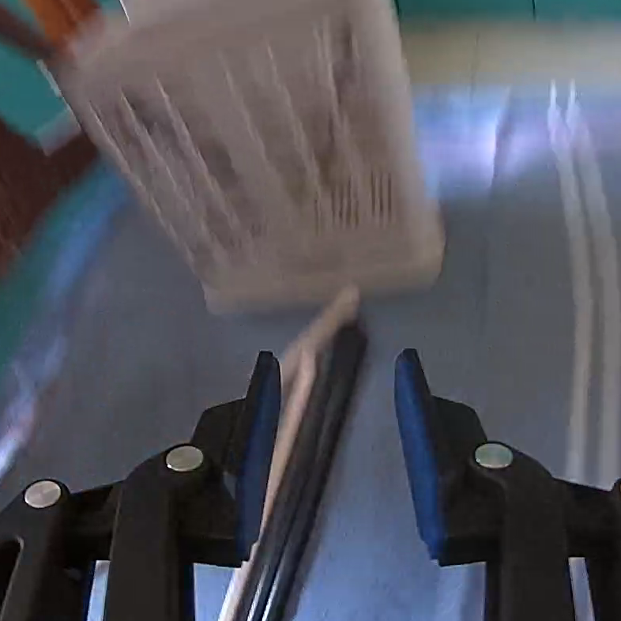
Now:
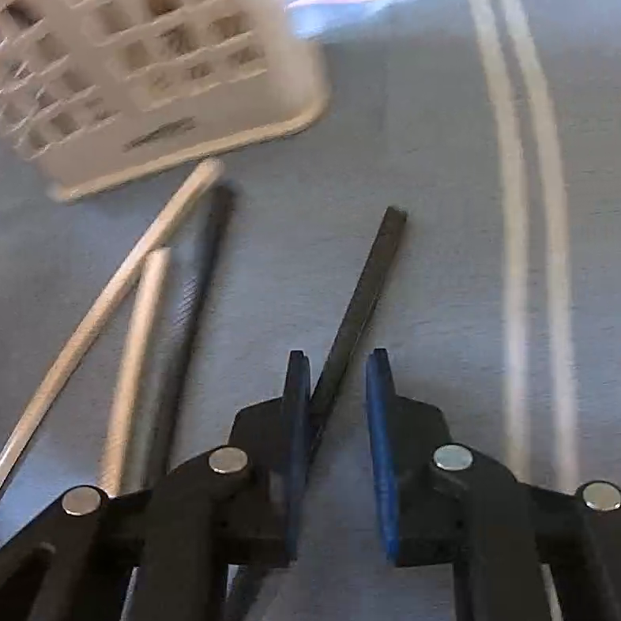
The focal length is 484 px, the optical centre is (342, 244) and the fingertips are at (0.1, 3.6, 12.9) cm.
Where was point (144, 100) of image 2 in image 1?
[303, 231]
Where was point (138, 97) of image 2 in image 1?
[298, 228]
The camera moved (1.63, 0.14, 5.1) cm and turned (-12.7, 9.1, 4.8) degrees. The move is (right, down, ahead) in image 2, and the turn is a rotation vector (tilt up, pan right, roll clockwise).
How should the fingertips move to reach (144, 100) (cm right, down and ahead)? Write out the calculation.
Match in image 1: (303, 231)
Lens distortion: too large to triangulate
Depth by eye ≈ 15.9 cm
Right of the camera ≈ -7.1 cm
Down from the camera ≈ -5.2 cm
Offset = (right, down, depth) - fingertips = (-7.1, -5.2, 15.9) - (0.1, 3.6, 12.9) = (-7.2, -8.8, 3.0) cm
Would the fingertips close on that exact spot? no
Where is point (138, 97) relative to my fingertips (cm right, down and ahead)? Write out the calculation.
Match in image 1: (298, 228)
Lens distortion: too large to triangulate
Depth by eye ≈ 15.7 cm
Right of the camera ≈ -7.3 cm
Down from the camera ≈ -5.3 cm
Offset = (right, down, depth) - fingertips = (-7.3, -5.3, 15.7) - (0.1, 3.6, 12.9) = (-7.4, -8.9, 2.8) cm
Would the fingertips close on that exact spot? no
